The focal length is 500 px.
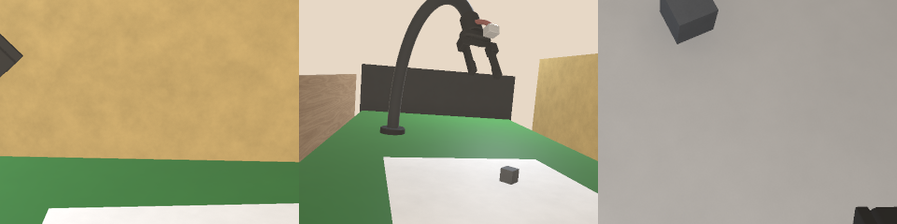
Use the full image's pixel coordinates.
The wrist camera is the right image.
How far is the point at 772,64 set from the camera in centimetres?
37.0

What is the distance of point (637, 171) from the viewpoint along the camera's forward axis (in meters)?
0.329

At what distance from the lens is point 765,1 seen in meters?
0.385

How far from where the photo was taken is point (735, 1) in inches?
14.97

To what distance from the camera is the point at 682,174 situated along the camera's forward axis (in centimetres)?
33.4

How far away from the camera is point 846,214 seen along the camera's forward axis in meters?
0.348

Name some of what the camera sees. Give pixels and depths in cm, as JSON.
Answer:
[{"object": "block", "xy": [688, 9], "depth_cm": 33.7}]

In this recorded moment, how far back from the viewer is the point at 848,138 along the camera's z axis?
36.4 centimetres
